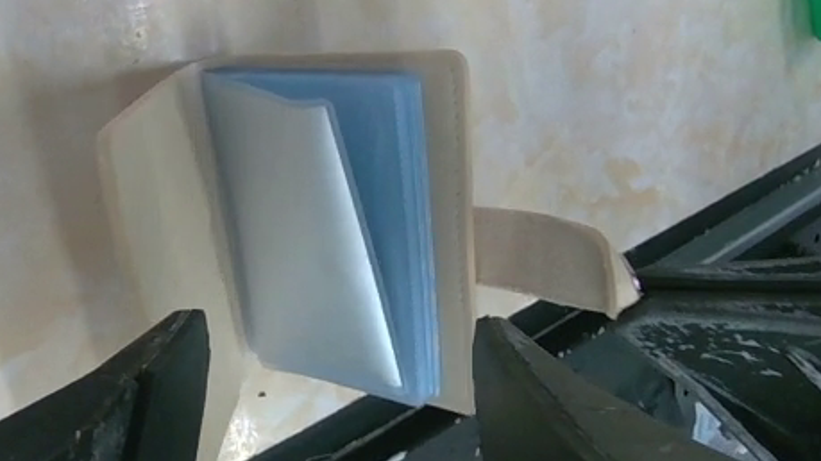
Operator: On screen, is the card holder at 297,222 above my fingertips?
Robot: Yes.
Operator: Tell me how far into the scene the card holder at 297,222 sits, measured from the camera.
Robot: About 212 mm from the camera.
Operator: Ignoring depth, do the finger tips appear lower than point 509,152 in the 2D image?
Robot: Yes.
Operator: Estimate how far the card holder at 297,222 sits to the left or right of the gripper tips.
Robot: Should be 10 mm to the left.
